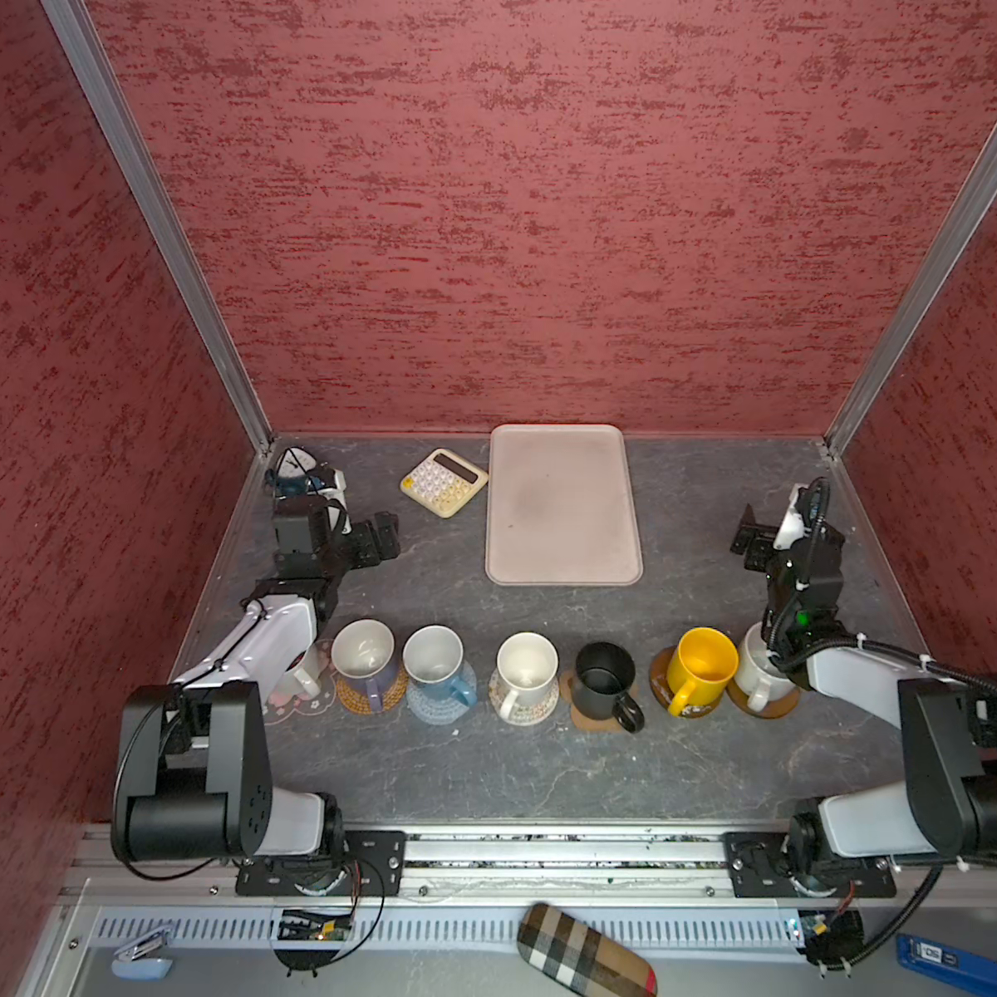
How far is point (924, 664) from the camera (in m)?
0.52
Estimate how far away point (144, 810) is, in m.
0.43
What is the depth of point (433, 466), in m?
1.17
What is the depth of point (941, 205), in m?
0.90
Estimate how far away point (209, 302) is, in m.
1.03
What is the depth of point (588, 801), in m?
0.81
